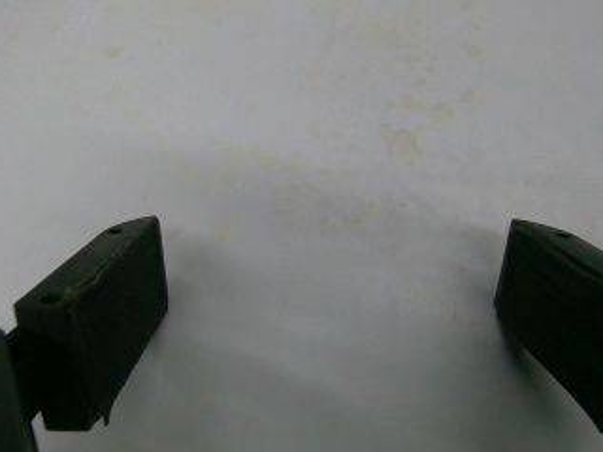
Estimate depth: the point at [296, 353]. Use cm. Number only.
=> 10.1
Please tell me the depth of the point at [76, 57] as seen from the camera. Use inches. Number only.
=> 5.4
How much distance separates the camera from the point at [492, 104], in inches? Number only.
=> 5.3
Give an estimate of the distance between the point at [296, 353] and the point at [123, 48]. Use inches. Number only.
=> 4.6
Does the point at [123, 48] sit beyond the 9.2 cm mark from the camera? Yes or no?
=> Yes
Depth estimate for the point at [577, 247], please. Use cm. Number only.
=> 7.7
